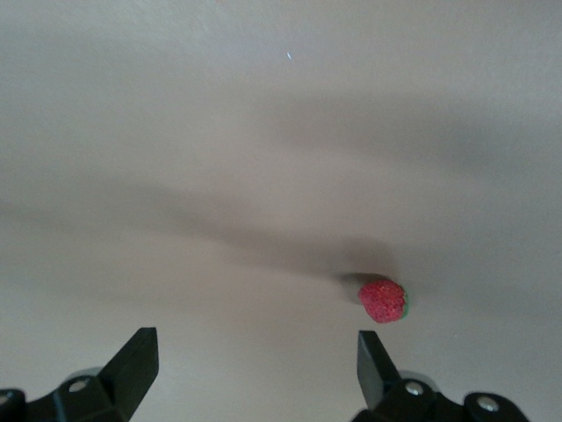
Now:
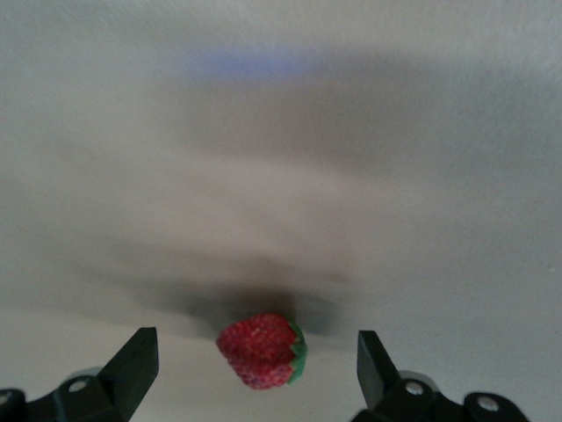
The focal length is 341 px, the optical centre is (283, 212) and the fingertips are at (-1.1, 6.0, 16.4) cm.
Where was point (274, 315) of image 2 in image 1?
[389, 279]
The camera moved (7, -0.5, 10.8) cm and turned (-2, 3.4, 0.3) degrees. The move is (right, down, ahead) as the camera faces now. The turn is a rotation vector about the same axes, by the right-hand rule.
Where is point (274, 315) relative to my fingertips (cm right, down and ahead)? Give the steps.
Match in image 1: (389, 279)
Lens distortion: small
With the camera's turn undone = (389, 279) rotated by (2, -3.4, -0.3) degrees = (367, 265)
Disparity in x = 367 - 274 = 93 px
Pixels from centre = 367 - 283 = 84 px
Depth = (focal length * move right - pixels from centre * move ahead) / disparity = (341 * 7 - 84 * 10.8) / 93 = (2387 - 907.2) / 93 = 1479.8 / 93 = 15.9 cm
Right of the camera = (x - centre x) * depth / focal length = (274 - 283) * 15.9 / 341 = -0.4 cm
Down from the camera = (y - centre y) * depth / focal length = (315 - 212) * 15.9 / 341 = 4.8 cm
Offset = (right, down, depth) - fingertips = (-0.4, 4.8, 15.9) - (-1.1, 6.0, 16.4) = (0.7, -1.2, -0.5) cm
Is that point where the fingertips would close? maybe
